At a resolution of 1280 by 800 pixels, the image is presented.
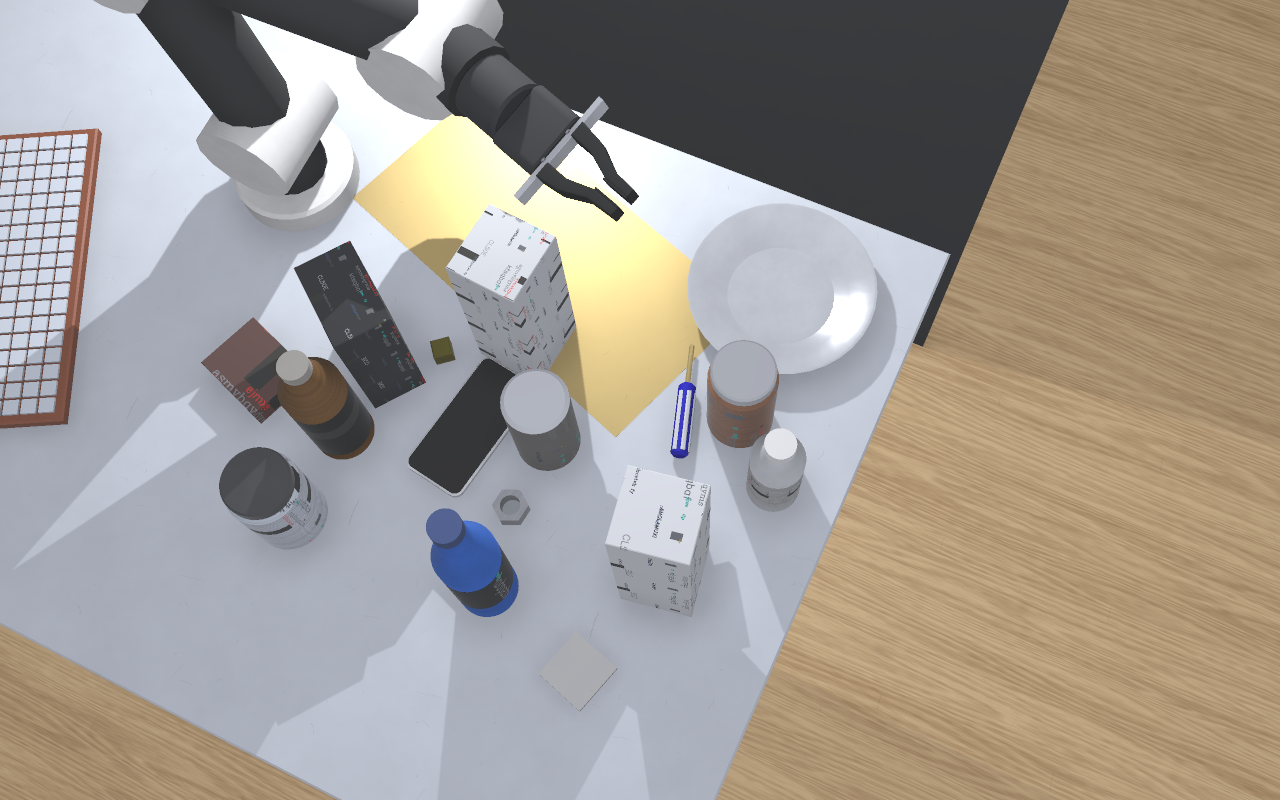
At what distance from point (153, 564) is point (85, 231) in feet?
1.297

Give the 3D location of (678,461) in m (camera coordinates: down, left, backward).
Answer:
(0.063, -0.039, -1.274)

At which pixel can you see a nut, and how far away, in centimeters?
(507, 497), 125.6 centimeters

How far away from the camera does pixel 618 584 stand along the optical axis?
45.79 inches

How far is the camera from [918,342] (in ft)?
7.266

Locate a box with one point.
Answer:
(659, 539)

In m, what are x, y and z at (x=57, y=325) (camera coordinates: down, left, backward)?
(-0.080, 0.625, -1.342)

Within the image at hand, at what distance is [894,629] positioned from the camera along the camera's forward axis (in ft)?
6.717

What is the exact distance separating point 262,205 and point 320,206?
64 mm

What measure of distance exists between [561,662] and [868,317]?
46.9cm

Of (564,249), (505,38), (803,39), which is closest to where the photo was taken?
(564,249)

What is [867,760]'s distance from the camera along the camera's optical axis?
1.976 meters

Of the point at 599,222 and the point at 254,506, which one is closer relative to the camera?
the point at 254,506

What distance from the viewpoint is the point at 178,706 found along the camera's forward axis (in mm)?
1208

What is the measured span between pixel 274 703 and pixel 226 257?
495 mm

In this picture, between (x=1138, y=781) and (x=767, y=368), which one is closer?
(x=767, y=368)

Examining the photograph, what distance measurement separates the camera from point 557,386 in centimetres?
117.8

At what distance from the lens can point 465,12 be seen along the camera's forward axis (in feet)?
3.846

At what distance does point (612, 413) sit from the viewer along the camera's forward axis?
1.296 m
